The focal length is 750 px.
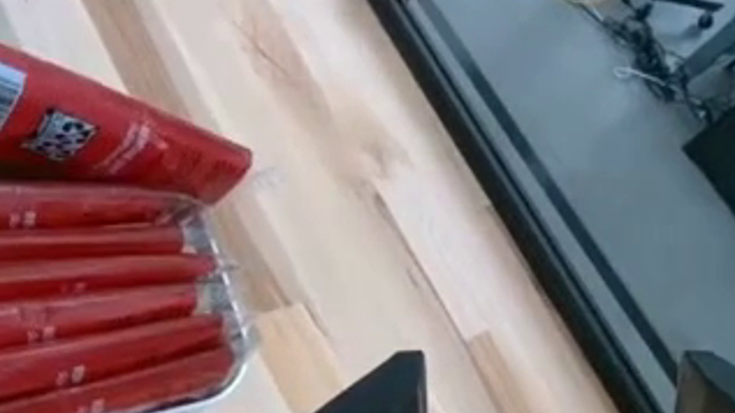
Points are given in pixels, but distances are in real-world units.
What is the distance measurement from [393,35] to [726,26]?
8.839 ft

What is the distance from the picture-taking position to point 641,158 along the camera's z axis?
2530 millimetres

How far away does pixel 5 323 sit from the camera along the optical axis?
22.7cm

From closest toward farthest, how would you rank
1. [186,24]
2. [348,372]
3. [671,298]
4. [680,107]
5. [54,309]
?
[54,309]
[348,372]
[186,24]
[671,298]
[680,107]

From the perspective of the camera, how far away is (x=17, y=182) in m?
0.258

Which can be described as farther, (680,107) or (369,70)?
(680,107)

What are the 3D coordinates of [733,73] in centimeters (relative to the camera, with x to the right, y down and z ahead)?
(147.3, -54.2, 289.6)

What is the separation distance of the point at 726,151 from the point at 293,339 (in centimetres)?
269.1

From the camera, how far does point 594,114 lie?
2.524 m

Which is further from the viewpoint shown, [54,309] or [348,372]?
[348,372]

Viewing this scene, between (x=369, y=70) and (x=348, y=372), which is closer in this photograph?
(x=348, y=372)

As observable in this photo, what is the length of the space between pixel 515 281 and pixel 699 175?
243.5 centimetres

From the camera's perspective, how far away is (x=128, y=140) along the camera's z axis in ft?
0.904

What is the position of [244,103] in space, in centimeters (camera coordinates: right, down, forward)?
(-7.3, -6.3, 48.9)

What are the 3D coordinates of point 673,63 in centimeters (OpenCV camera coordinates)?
(128.6, -60.1, 306.4)

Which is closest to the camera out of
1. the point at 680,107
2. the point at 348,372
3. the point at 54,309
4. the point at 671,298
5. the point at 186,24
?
the point at 54,309

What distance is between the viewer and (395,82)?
582 mm

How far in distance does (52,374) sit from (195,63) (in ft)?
0.955

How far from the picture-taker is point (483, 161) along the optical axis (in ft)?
1.839

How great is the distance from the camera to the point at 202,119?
1.523 feet

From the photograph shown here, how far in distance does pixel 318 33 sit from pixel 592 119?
2.097m

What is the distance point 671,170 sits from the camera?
2.599 metres

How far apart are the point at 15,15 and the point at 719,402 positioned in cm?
43.8
